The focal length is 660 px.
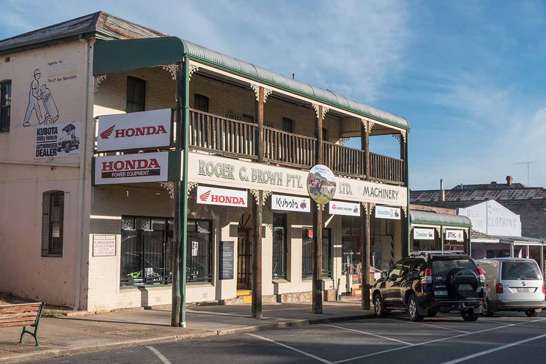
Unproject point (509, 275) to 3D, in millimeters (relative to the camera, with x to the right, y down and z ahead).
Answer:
(6978, 2757, 19531)

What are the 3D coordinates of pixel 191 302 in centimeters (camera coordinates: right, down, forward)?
(-244, 361, 1978)

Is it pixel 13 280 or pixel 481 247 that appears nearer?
pixel 13 280

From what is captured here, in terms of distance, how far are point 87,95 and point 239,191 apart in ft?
15.3

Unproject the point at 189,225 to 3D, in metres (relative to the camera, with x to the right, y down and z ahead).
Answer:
(-2.53, 1.33, 20.16)

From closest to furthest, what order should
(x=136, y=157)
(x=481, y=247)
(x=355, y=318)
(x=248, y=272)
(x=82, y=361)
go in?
(x=82, y=361), (x=136, y=157), (x=355, y=318), (x=248, y=272), (x=481, y=247)

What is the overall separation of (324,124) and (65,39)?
466 inches

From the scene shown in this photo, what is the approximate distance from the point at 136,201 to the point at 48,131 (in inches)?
120

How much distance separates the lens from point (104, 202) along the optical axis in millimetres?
17312

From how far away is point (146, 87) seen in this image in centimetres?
1892

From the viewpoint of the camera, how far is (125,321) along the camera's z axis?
15.5 m

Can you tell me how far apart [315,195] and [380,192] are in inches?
206

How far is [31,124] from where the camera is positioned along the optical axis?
18.5 metres

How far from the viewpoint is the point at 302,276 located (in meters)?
24.7

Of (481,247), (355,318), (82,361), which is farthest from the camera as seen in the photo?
(481,247)

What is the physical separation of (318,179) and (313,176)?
7.7 inches

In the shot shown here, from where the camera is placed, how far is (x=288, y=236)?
24.1 metres

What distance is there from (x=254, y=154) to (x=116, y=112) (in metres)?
3.94

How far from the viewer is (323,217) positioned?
84.2 feet

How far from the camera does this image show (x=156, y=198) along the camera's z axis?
62.3 ft

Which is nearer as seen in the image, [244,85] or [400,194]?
[244,85]

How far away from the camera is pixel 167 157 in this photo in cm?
1574
